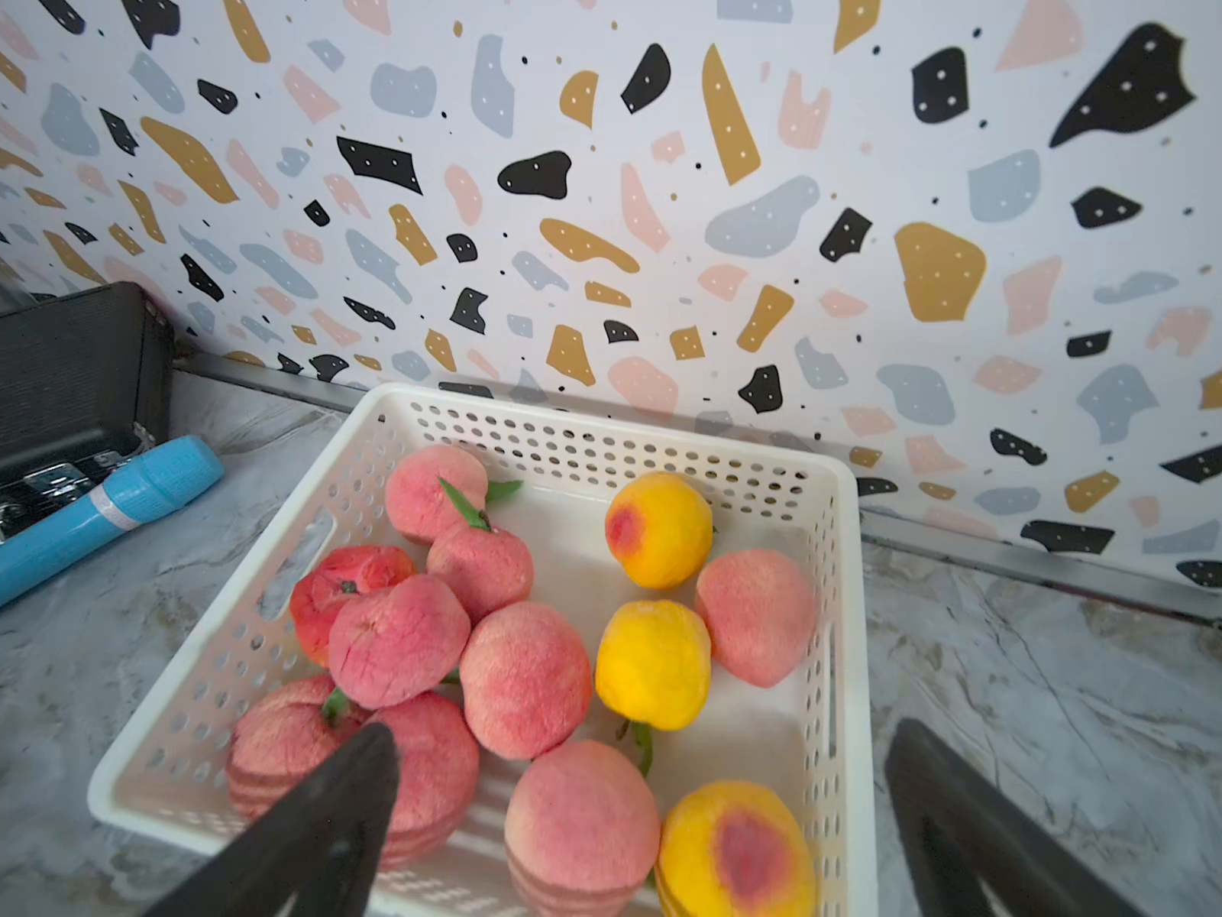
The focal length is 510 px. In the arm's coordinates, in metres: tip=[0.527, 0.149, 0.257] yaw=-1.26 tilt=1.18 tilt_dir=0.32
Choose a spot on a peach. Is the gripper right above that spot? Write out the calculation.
Peach: at (524, 663)
Where the gripper would land: (653, 861)
Gap right in the picture ≈ -0.066 m
Gap up in the picture ≈ 0.073 m
Picture right, in the arm's axes = (cos(yaw), sin(yaw)) = (cos(-1.26), sin(-1.26)) = (0.306, -0.952)
Picture up, in the arm's axes = (-sin(yaw), cos(yaw)) = (0.952, 0.306)
Move = gap right × picture right + gap up × picture up = -0.066 × (0.306, -0.952) + 0.073 × (0.952, 0.306) = (0.049, 0.085) m
New position = tip + move = (0.527, 0.149) + (0.049, 0.085) = (0.576, 0.234) m
Distance to move = √(0.049² + 0.085²) = 0.098 m
Lined up (within 0.02 m)? 0.098 ≥ 0.02, so no
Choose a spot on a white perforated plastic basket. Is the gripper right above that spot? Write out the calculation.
White perforated plastic basket: at (788, 737)
Where the gripper would land: (653, 861)
Gap right in the picture ≈ 0.079 m
Gap up in the picture ≈ 0.061 m
Picture right, in the arm's axes = (cos(yaw), sin(yaw)) = (cos(-1.26), sin(-1.26)) = (0.306, -0.952)
Picture up, in the arm's axes = (-sin(yaw), cos(yaw)) = (0.952, 0.306)
Move = gap right × picture right + gap up × picture up = 0.079 × (0.306, -0.952) + 0.061 × (0.952, 0.306) = (0.082, -0.057) m
New position = tip + move = (0.527, 0.149) + (0.082, -0.057) = (0.609, 0.092) m
Distance to move = √(0.082² + (-0.057)²) = 0.100 m
Lined up (within 0.02 m)? 0.100 ≥ 0.02, so no
